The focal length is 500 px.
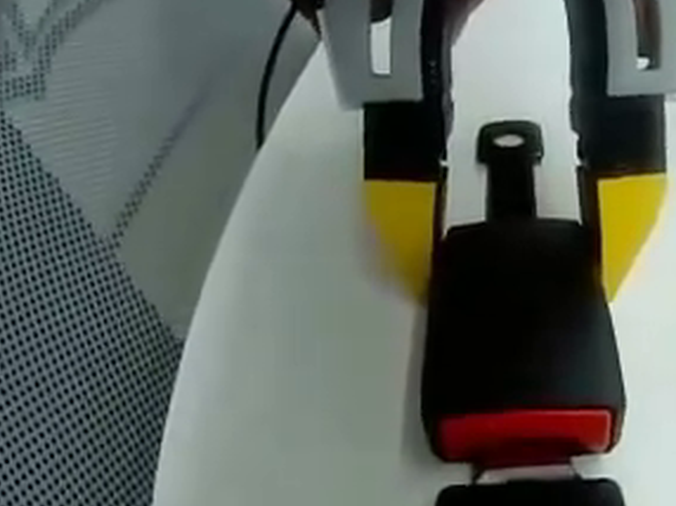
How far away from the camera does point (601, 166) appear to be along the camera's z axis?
124mm

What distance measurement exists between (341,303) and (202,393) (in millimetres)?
63

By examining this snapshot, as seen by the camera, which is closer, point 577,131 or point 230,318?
point 577,131

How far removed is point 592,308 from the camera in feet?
0.398

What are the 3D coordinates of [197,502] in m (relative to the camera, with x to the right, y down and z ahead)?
(-0.053, 0.078, 0.152)

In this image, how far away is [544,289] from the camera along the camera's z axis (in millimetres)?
128

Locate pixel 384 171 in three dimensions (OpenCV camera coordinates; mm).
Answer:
(12, -22, 138)

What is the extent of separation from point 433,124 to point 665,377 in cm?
10.4

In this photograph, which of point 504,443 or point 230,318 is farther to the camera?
point 230,318

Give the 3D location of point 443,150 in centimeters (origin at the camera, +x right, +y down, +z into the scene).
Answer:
(2.7, -2.9, 13.5)

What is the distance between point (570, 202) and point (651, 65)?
0.267 ft

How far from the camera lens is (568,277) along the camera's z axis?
0.129 meters

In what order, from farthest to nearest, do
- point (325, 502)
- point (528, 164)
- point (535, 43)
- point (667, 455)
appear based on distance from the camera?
point (535, 43)
point (528, 164)
point (325, 502)
point (667, 455)

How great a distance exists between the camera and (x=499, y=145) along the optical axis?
0.205m

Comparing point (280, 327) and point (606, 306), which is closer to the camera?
point (606, 306)

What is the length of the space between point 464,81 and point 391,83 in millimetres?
154

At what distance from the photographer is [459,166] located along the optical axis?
0.213m

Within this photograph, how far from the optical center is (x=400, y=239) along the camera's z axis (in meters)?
0.148

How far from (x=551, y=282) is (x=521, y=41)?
0.214 meters

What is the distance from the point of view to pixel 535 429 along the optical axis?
10.8cm

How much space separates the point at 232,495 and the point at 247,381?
4.1cm

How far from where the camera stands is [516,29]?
29.4cm

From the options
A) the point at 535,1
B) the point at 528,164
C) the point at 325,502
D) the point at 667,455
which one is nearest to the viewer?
the point at 667,455
